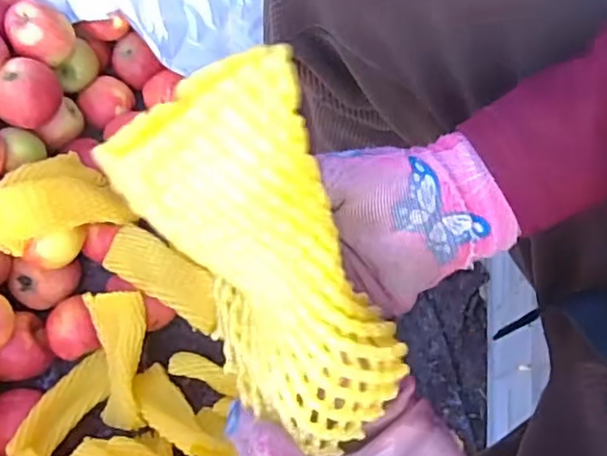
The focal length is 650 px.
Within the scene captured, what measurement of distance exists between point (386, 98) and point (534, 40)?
102mm

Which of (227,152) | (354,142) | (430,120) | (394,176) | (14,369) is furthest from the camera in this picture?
(14,369)

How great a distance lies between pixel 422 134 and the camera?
0.419 metres

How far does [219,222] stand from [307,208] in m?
0.029

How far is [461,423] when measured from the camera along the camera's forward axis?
0.710 m

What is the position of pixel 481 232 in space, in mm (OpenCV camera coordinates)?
(85, 2, 306)

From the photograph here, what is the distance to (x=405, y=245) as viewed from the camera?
30.2cm

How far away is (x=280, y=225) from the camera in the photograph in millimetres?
199

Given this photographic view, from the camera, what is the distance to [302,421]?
0.751 feet

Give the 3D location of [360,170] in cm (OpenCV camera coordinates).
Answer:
(2.6, -2.6, 29.3)

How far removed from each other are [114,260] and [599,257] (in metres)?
0.512

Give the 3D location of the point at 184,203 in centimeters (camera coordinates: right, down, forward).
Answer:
(-3.4, -0.7, 18.7)

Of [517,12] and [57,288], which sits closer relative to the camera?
[517,12]

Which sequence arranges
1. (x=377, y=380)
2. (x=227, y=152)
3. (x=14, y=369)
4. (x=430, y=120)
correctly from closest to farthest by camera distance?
(x=227, y=152)
(x=377, y=380)
(x=430, y=120)
(x=14, y=369)

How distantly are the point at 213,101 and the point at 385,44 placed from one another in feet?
0.792

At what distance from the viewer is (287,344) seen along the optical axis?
0.220 m

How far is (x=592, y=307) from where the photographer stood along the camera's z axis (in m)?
0.323

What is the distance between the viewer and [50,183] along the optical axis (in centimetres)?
68.5

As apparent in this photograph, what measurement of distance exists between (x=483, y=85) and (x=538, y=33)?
1.58 inches

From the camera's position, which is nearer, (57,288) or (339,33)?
(339,33)

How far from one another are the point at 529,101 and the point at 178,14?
0.546m

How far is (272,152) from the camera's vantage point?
18.6cm

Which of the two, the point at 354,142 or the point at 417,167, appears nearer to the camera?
the point at 417,167
